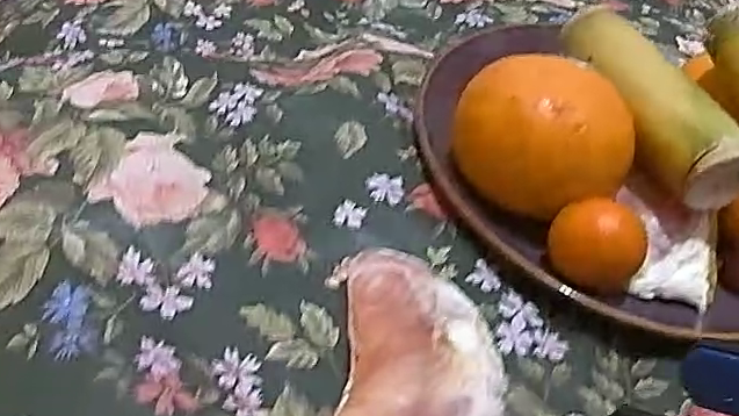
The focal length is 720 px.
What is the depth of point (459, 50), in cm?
30.3
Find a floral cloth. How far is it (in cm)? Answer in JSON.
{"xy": [24, 280], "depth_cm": 20.1}
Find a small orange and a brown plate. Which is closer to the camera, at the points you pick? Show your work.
Small orange: pixel (598, 238), depth ≈ 21.2 cm
Brown plate: pixel (514, 238), depth ≈ 24.2 cm
Comparison: 21.2 < 24.2
Closer: small orange
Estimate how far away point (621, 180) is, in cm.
23.3
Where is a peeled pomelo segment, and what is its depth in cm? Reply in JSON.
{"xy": [424, 395], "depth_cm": 18.2}
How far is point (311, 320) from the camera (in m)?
0.21
